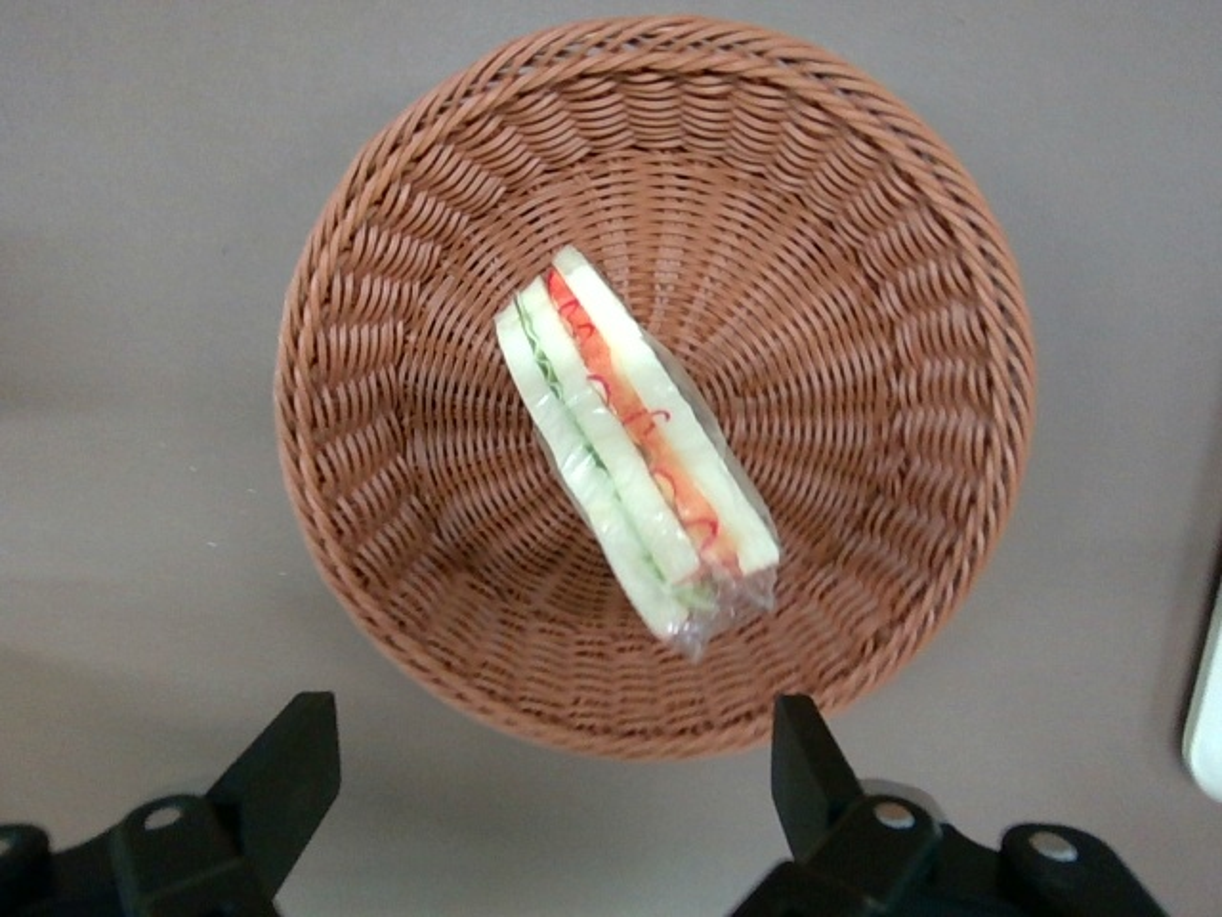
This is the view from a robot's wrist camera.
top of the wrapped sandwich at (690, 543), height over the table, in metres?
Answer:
It reaches 0.132 m.
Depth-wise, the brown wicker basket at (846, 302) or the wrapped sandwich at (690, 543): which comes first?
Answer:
The wrapped sandwich, it seems.
